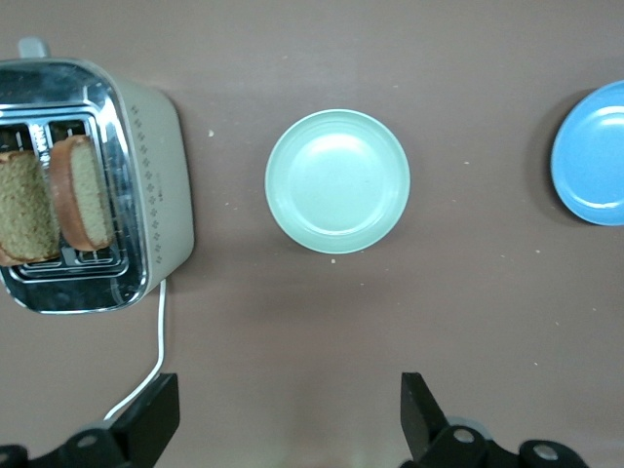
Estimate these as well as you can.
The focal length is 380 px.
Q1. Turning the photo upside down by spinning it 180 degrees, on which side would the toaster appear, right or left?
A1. right

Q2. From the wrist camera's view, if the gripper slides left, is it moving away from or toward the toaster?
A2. toward

